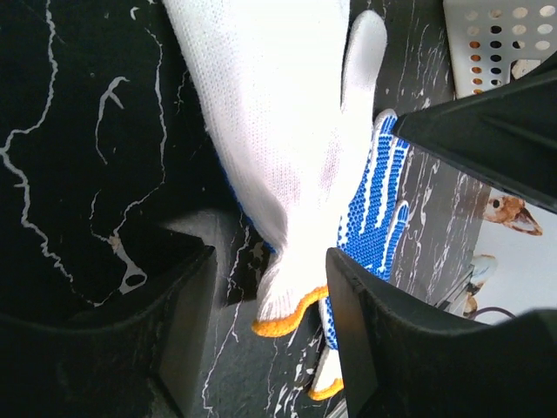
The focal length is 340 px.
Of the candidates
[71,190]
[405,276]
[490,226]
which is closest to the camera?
[71,190]

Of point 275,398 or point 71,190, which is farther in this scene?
point 275,398

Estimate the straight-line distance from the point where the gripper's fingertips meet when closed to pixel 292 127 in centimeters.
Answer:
5.9

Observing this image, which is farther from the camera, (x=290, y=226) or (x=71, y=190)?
(x=290, y=226)

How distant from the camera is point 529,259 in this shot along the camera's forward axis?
2.257 ft

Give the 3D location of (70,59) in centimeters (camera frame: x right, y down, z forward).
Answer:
(-5.6, -4.3, 9.4)

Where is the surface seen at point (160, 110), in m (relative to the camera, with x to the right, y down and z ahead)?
(-0.039, -0.035, 0.118)

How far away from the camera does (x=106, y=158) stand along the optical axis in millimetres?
108

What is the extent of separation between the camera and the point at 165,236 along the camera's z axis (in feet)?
0.435

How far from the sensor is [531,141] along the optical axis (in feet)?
0.501

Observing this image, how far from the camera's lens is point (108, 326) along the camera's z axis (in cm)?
6.1

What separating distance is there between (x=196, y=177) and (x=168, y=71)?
0.040m

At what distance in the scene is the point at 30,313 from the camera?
4.07 inches

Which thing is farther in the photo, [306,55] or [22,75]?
[306,55]

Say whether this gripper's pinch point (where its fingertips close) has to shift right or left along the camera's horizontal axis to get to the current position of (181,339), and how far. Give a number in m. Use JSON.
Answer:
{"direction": "left", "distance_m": 0.024}

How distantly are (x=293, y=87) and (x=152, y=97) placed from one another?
0.066 m

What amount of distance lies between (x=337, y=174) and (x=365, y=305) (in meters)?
0.116

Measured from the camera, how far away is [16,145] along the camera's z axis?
0.090 meters

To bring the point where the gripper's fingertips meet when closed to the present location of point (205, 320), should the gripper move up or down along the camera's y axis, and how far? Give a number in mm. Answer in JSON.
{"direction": "down", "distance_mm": 21}

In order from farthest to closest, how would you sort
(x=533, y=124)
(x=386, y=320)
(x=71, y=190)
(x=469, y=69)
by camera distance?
(x=469, y=69) → (x=533, y=124) → (x=71, y=190) → (x=386, y=320)

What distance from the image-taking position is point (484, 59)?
0.289 metres

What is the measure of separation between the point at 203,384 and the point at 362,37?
0.660 feet

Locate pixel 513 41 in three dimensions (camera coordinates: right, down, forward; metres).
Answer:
(0.186, -0.131, 0.259)

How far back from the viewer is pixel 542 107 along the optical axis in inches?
5.92

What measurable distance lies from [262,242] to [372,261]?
0.141m

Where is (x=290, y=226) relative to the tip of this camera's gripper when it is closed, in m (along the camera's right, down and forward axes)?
(0.009, -0.012, 0.010)

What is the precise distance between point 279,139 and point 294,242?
1.95 inches
